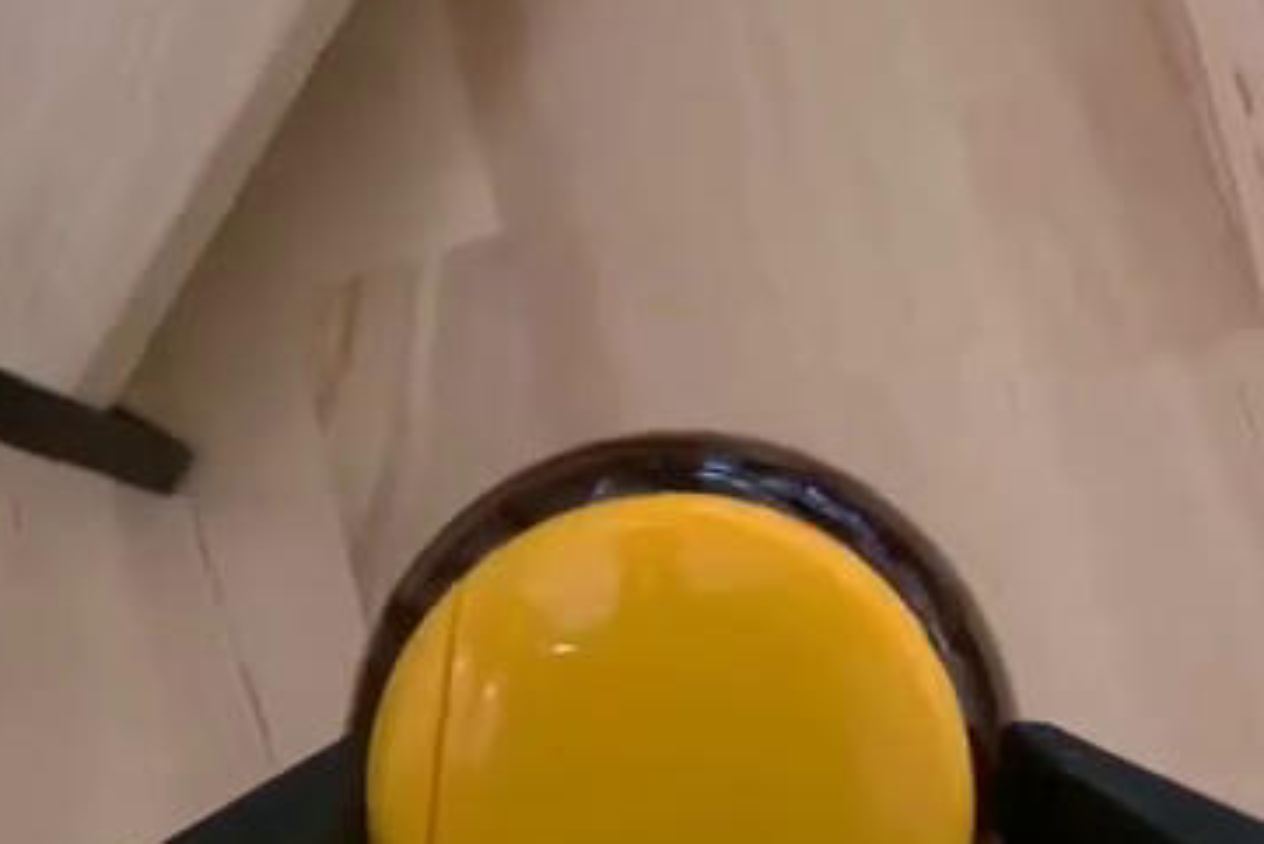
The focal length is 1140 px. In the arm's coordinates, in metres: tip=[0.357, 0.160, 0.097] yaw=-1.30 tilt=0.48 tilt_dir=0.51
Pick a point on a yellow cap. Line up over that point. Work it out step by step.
Yellow cap: at (670, 740)
Spot straight below the gripper: (722, 763)
Offset right in the picture ≈ -0.002 m
Offset up in the picture ≈ 0.003 m
Picture right, in the arm's axes = (cos(yaw), sin(yaw)) = (cos(-1.30), sin(-1.30)) = (0.267, -0.964)
Picture up, in the arm's axes = (-sin(yaw), cos(yaw)) = (0.964, 0.267)
Move = offset right × picture right + offset up × picture up = -0.002 × (0.267, -0.964) + 0.003 × (0.964, 0.267) = (0.002, 0.003) m
Target = tip + move = (0.357, 0.160) + (0.002, 0.003) = (0.359, 0.163) m
Distance to move = √(0.002² + 0.003²) = 0.004 m
Lined up before the move (within 0.02 m)? 0.004 < 0.02, so yes
